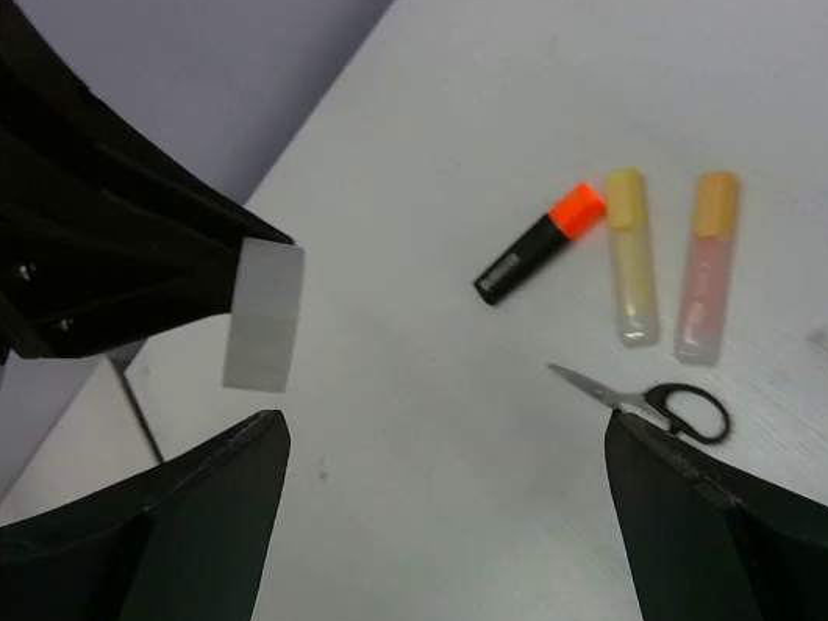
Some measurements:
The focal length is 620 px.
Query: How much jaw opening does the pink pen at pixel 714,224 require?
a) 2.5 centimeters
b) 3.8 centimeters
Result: a
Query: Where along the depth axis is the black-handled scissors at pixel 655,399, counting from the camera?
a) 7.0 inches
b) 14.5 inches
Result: b
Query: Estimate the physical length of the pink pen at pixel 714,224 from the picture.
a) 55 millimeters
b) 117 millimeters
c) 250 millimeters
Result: b
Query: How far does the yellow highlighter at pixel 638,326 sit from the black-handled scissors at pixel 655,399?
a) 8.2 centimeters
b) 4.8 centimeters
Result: b
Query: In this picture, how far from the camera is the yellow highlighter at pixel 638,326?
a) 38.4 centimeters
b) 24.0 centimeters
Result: a
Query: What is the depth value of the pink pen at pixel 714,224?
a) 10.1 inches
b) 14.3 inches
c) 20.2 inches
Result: b
